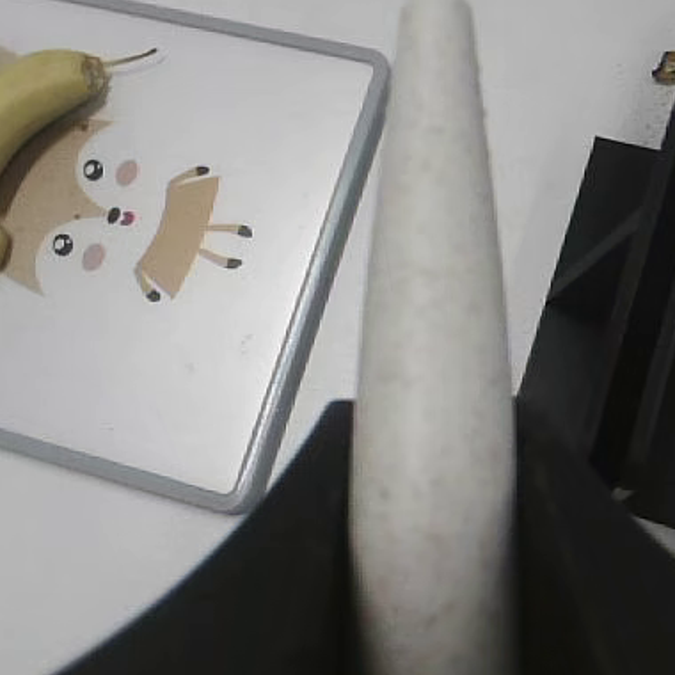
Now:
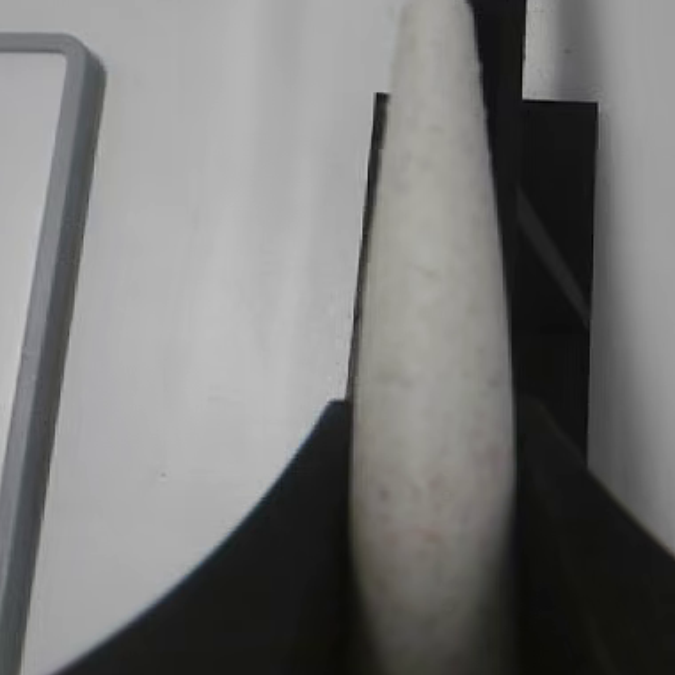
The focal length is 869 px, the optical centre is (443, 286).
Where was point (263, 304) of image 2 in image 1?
hidden
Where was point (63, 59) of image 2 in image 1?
[371, 69]
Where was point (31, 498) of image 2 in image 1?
[294, 379]
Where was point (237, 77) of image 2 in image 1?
[494, 105]
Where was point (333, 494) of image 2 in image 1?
on the gripper
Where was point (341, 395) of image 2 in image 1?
[527, 356]
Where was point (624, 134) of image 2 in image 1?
out of view
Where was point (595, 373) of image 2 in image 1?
out of view
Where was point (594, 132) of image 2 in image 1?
out of view
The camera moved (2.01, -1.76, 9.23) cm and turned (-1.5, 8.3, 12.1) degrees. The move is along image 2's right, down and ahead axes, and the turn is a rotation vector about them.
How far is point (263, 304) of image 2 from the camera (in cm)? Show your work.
Same point in image 1: hidden, so can't triangulate
Estimated depth ≈ 29.6 cm
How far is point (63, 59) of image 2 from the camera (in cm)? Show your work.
Same point in image 1: (371, 69)
Lens distortion: small
Corrected for the turn = (371, 69) rotated by (1.5, -8.3, -12.1) degrees = (193, 73)
Shift in x = 193 − 63 = 130 px
Pixels from centre = 193 − 443 = -250 px
Depth = (focal length × move right − pixels from centre × move ahead) ÷ shift = (869 × 2.01 − (-250) × 9.23) ÷ 130 = (1746.69 − (-2307.5)) ÷ 130 = 4054.19 ÷ 130 = 31.2 cm
